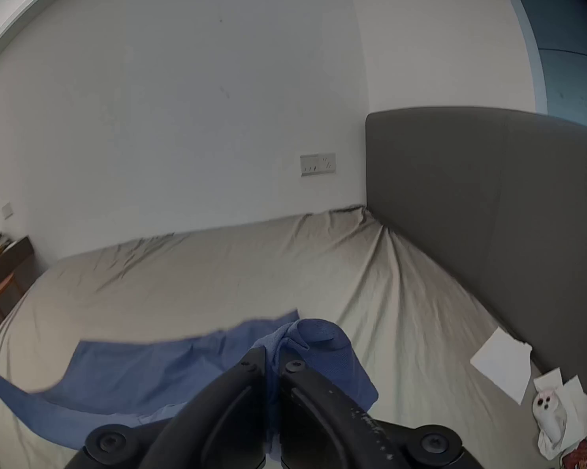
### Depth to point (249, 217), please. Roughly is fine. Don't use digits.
One thousand one hundred twenty millimetres.

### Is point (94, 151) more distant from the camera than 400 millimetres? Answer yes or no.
Yes.

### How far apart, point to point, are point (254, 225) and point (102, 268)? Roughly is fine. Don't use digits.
Seven hundred eighty-eight millimetres.

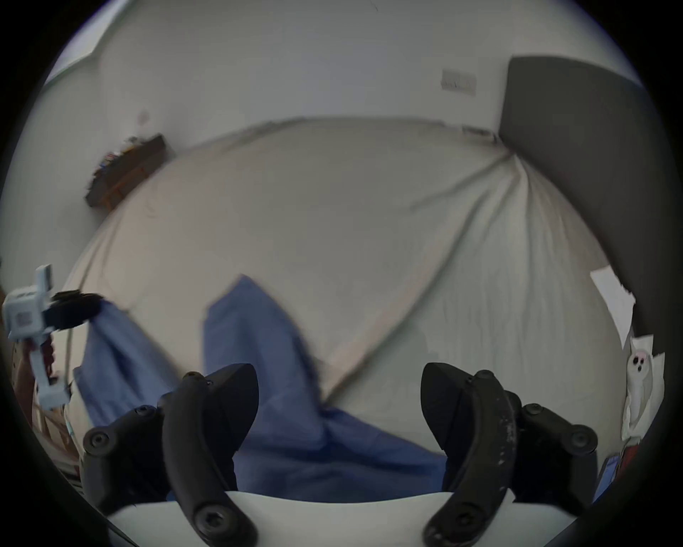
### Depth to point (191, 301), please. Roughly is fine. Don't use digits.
Two hundred four millimetres.

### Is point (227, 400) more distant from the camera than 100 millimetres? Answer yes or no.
No.

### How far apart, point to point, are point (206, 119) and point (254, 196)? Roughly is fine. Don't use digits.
One thousand two hundred forty-six millimetres.

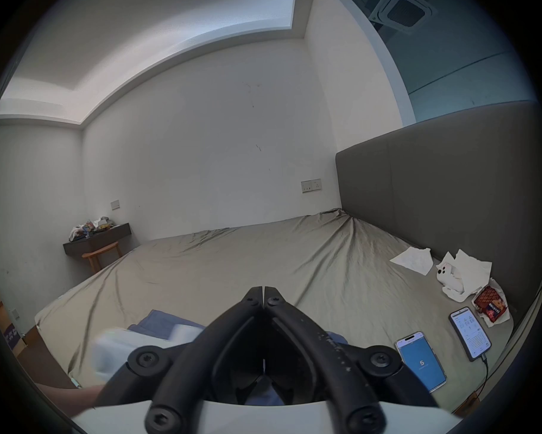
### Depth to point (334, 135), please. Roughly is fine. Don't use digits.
One thousand three hundred twenty-seven millimetres.

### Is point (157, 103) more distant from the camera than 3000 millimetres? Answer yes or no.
No.

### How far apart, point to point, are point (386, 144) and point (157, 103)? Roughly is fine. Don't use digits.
Two thousand twenty-four millimetres.

